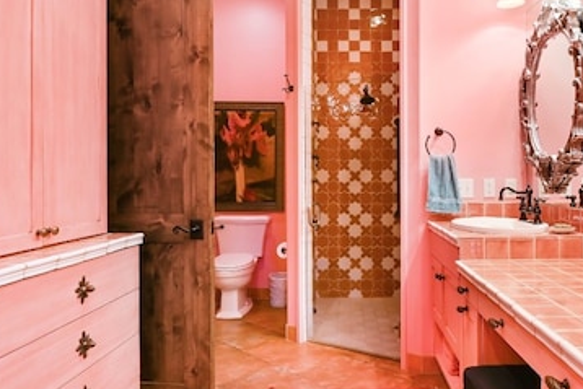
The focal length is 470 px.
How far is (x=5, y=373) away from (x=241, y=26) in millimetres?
3712

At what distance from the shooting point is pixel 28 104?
5.52 feet

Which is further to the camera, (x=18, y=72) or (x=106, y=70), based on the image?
(x=106, y=70)

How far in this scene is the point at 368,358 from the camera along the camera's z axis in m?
3.01

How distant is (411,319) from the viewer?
2.75m

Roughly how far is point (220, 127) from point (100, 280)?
2801 millimetres

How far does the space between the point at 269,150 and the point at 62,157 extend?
2746 mm

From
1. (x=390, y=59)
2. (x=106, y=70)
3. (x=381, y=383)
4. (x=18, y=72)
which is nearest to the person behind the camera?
(x=18, y=72)

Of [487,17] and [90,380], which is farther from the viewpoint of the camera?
[487,17]

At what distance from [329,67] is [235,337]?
2535 mm

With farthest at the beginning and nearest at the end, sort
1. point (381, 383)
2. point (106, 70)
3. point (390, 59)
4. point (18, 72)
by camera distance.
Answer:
1. point (390, 59)
2. point (381, 383)
3. point (106, 70)
4. point (18, 72)

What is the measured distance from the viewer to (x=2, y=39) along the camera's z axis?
5.13ft

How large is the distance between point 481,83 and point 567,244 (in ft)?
3.92

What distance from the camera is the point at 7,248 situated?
5.23 feet

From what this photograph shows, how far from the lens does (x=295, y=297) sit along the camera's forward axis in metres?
3.32

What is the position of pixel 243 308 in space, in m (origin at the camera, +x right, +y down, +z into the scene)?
(-0.38, 0.98, 4.15)

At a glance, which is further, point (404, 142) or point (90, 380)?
point (404, 142)

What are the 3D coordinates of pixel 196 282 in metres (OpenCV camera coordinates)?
(-0.41, 0.40, 2.22)

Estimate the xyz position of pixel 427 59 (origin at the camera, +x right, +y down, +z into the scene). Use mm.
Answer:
(823, -813, 2691)

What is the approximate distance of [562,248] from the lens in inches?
73.8

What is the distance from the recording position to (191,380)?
224 cm

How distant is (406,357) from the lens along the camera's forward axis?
2.78 meters

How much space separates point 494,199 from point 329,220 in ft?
6.59
